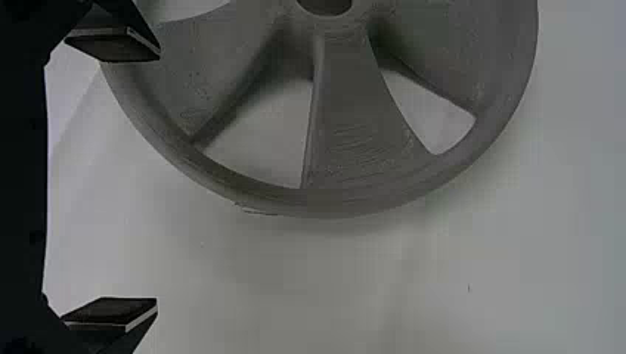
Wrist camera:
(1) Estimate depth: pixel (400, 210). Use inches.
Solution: 9.1in
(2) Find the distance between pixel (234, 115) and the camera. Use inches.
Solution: 9.2in
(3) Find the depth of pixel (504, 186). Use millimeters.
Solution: 243mm
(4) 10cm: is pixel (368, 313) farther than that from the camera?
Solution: Yep
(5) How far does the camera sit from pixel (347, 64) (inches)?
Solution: 8.3in
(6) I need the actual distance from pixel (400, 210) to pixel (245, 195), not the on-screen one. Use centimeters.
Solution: 11.4cm
